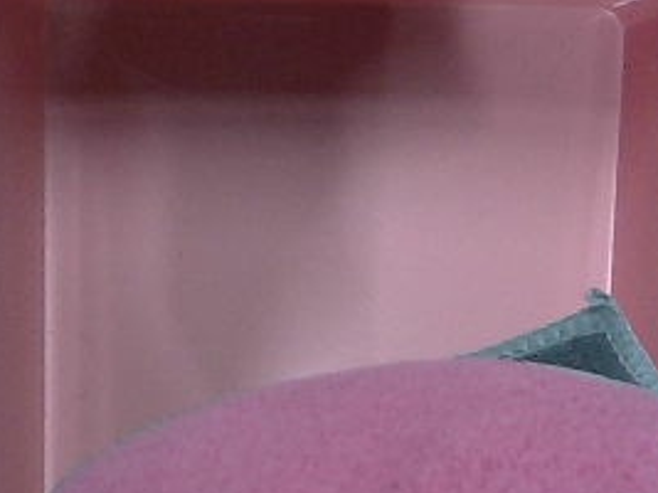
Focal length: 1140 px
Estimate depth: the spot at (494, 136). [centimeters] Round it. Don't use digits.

Forty-five centimetres

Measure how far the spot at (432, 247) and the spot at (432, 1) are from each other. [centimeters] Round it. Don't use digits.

Ten centimetres

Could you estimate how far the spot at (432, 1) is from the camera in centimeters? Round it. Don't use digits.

Forty-three centimetres

